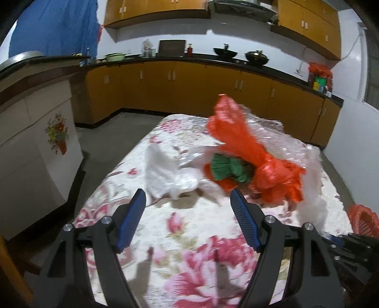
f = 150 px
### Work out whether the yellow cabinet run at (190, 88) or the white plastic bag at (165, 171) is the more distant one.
the yellow cabinet run

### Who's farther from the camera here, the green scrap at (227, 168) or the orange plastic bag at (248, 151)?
the green scrap

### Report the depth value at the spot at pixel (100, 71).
~48.7 inches

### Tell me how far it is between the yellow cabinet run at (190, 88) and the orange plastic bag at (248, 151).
~60.5 inches

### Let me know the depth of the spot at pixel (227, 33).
~57.3 inches

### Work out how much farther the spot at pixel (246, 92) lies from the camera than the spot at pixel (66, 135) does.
~32.3 inches

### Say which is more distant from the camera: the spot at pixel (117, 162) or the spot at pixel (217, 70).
the spot at pixel (217, 70)

